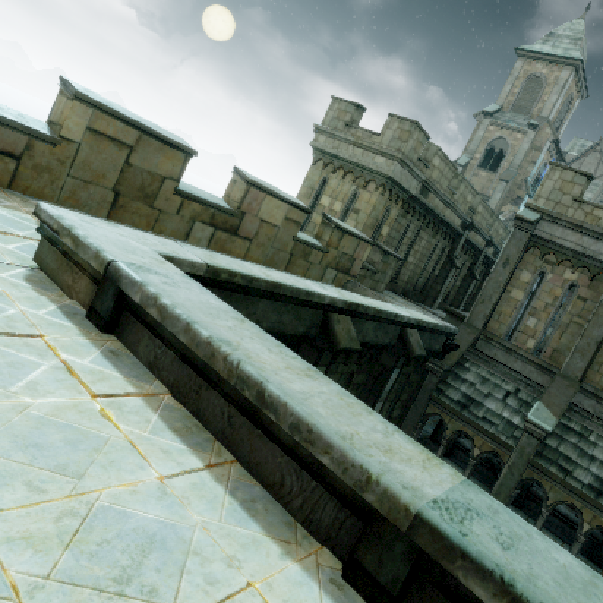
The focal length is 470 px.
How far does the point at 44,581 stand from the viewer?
1.95 metres

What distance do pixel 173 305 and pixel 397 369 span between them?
27.1 feet

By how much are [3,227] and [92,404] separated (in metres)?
3.64

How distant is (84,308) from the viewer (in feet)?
15.0

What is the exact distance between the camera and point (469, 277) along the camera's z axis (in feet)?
82.2

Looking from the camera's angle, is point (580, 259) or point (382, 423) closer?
point (382, 423)

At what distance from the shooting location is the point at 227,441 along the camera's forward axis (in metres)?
3.32

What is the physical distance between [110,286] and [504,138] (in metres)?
39.3

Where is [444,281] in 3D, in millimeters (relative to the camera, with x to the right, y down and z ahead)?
(7092, -997, 22301)

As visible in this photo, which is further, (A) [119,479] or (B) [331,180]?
(B) [331,180]

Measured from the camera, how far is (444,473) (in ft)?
9.45

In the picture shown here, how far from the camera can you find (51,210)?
5.02 m

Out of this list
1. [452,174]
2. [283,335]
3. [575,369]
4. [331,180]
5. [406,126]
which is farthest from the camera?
[452,174]

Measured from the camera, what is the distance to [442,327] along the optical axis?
12.3 metres

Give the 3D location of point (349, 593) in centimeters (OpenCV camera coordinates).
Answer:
(26, 153, 248)

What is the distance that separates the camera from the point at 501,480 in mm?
12182

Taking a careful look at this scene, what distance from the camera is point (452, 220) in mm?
20670

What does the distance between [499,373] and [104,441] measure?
42.7 ft

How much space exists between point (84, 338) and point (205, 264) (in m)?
2.12

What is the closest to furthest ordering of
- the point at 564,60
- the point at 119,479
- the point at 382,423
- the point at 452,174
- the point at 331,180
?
the point at 119,479
the point at 382,423
the point at 331,180
the point at 452,174
the point at 564,60

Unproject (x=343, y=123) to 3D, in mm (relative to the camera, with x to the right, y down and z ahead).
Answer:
(1637, -6708, 17405)

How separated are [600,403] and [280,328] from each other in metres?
10.1

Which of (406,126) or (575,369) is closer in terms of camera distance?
(575,369)
